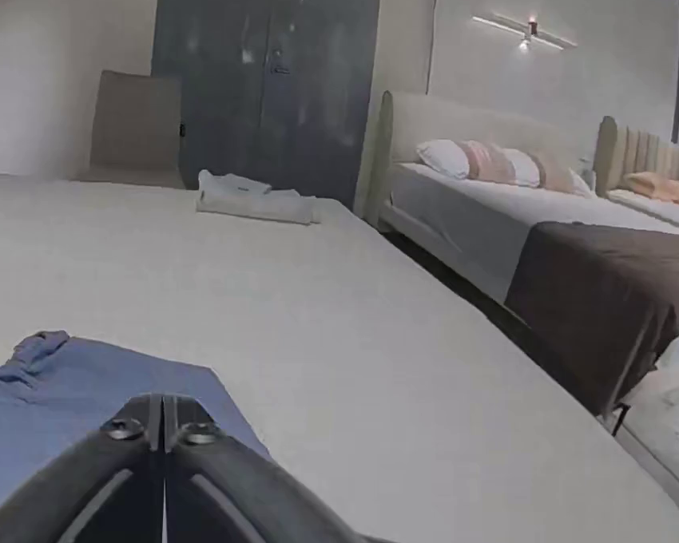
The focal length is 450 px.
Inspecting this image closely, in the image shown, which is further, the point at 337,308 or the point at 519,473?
the point at 337,308

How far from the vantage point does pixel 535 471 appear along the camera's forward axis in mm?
433

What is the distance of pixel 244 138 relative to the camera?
2759 millimetres

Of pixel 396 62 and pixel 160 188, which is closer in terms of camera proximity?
pixel 160 188

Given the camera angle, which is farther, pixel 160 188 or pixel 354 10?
pixel 354 10

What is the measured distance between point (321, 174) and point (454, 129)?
0.967 metres

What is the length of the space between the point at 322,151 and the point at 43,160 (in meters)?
1.828

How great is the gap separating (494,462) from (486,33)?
340.2cm

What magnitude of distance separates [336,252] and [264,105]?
208.8 centimetres

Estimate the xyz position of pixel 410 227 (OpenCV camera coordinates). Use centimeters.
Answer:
(42.9, -24.4, 271.8)

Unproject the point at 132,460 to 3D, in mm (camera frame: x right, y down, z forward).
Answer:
(-38, 39, 80)

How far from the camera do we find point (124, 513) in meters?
0.074

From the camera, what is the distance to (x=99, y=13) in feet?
6.885

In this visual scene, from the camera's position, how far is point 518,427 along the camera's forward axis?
503mm

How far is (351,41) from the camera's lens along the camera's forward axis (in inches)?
109.31

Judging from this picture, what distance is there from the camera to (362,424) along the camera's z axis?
0.457 m

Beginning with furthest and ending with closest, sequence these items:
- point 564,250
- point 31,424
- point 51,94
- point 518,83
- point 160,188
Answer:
point 518,83, point 51,94, point 564,250, point 160,188, point 31,424

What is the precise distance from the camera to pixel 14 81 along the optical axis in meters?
2.022

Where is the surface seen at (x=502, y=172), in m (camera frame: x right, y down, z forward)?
(1.064, -0.575, 2.800)

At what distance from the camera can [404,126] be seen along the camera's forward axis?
9.455ft

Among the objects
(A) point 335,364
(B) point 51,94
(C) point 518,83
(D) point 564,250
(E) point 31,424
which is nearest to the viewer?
(E) point 31,424

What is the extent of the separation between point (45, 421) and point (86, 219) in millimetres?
618

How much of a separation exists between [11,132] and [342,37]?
7.317ft
